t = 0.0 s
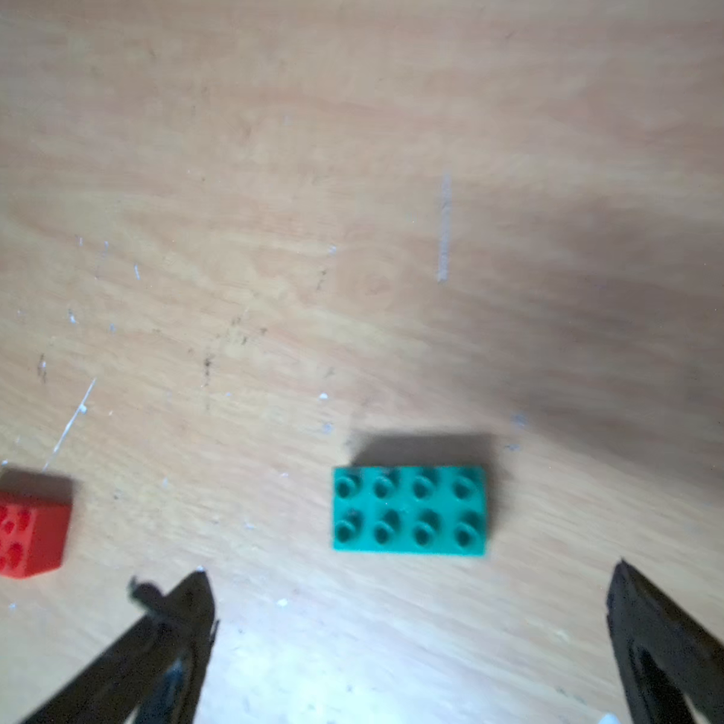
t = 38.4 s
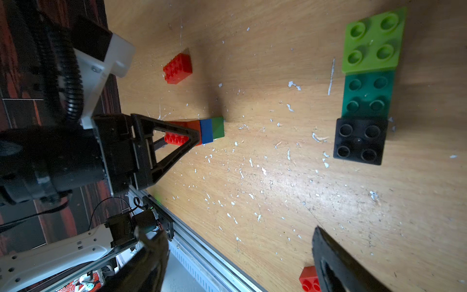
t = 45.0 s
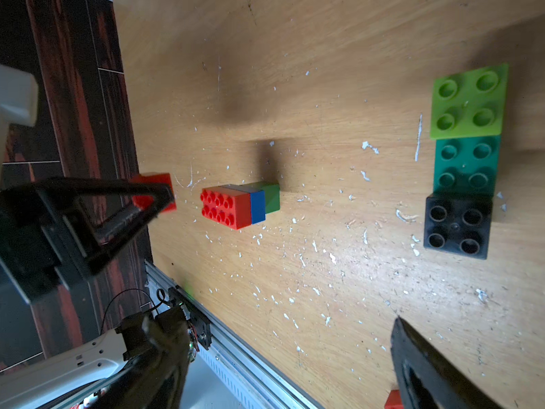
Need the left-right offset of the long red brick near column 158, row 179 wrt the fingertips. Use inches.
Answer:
The off-center distance of the long red brick near column 158, row 179 from the gripper centerline is 4.6 in to the left.
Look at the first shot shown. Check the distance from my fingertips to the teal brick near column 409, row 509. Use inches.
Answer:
Measured from the fingertips, the teal brick near column 409, row 509 is 2.6 in away.
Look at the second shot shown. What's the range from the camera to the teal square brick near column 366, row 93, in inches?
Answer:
The distance from the camera to the teal square brick near column 366, row 93 is 5.1 in.
